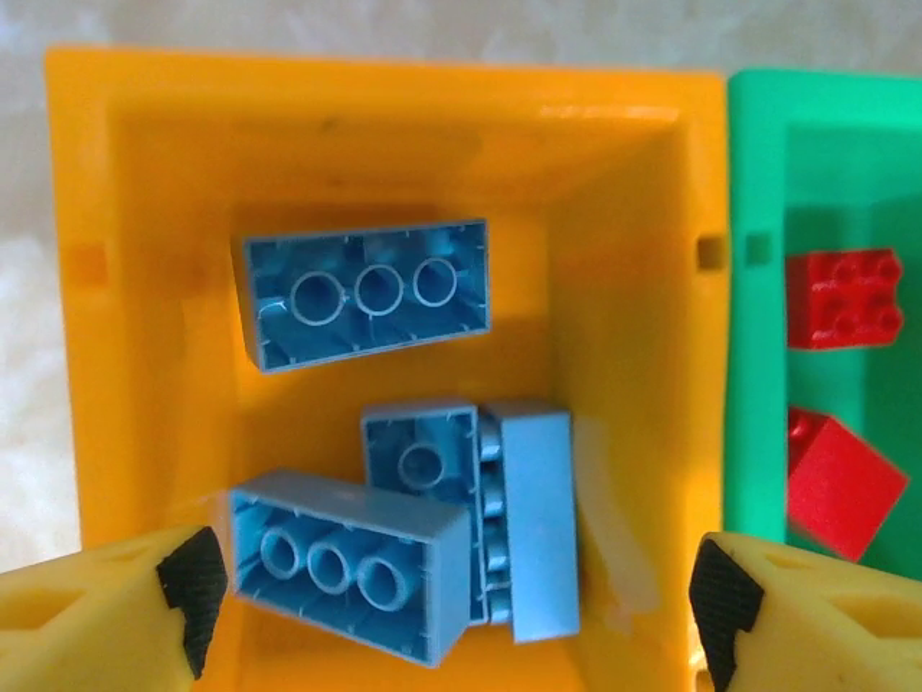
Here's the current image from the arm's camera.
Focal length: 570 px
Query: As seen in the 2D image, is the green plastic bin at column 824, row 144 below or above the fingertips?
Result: above
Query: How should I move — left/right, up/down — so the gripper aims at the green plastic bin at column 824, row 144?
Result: right 83 mm; up 58 mm
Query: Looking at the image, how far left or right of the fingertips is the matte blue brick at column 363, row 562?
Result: left 21 mm
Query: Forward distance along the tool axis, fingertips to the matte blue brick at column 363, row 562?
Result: 26 mm
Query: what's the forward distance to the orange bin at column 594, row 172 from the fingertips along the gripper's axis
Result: 73 mm
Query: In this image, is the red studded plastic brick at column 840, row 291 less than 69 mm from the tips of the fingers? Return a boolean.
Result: false
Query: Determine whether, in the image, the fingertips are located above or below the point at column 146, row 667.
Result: above
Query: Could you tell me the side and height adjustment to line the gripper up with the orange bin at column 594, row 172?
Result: right 33 mm; up 51 mm
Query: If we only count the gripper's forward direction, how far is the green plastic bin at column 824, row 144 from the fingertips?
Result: 66 mm
